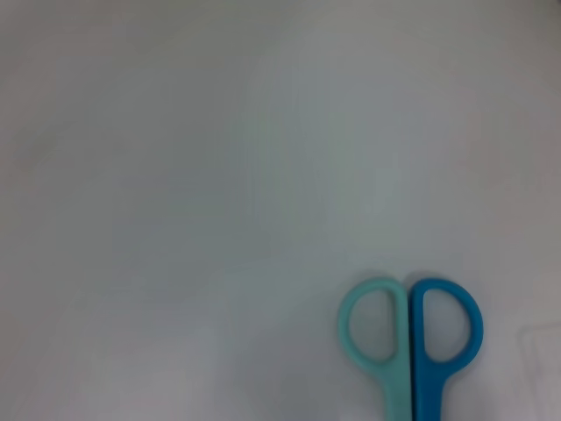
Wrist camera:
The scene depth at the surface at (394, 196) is 21.1 cm.
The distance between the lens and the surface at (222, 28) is 22.9 cm.
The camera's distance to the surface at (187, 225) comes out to 21.3 cm.
